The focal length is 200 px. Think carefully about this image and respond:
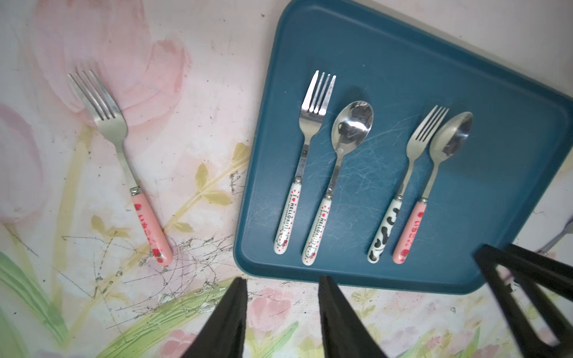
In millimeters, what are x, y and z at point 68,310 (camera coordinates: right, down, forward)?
(-243, 143, 226)

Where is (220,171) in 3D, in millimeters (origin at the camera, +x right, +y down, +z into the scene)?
(-64, -3, 205)

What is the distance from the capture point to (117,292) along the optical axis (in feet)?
0.751

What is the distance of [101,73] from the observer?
0.165 m

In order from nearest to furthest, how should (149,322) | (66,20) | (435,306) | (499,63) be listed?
(66,20)
(499,63)
(149,322)
(435,306)

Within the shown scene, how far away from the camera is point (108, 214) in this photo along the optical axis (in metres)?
0.201

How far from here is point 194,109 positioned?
0.183 meters

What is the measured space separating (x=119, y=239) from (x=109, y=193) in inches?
1.96

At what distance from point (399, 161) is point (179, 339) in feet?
1.133

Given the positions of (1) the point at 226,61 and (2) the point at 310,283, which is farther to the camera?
(2) the point at 310,283

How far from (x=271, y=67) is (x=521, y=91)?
0.907 ft

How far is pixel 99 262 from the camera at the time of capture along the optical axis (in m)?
0.215

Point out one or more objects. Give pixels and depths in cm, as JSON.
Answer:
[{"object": "white-handled spoon", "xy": [338, 161], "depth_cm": 20.9}, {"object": "white-handled fork", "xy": [290, 209], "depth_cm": 21.1}]

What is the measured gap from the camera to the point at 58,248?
204 millimetres

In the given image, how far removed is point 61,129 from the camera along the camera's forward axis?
17.3cm

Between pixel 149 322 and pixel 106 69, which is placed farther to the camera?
pixel 149 322

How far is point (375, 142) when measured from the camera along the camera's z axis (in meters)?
0.213

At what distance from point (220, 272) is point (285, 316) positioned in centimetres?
11.7
